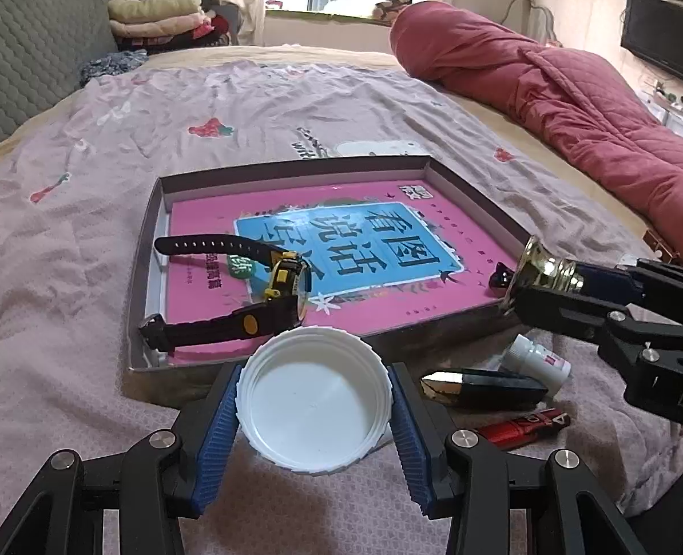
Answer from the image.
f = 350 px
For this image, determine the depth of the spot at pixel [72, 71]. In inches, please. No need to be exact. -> 32 in or so.
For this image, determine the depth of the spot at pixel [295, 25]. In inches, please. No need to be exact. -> 91 in or so.
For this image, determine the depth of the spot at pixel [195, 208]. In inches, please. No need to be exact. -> 12 in or so.
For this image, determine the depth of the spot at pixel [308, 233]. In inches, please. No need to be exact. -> 11 in or so.
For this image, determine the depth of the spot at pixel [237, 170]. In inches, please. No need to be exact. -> 13 in or so.
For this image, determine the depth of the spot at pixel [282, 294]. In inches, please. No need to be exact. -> 7 in or so.
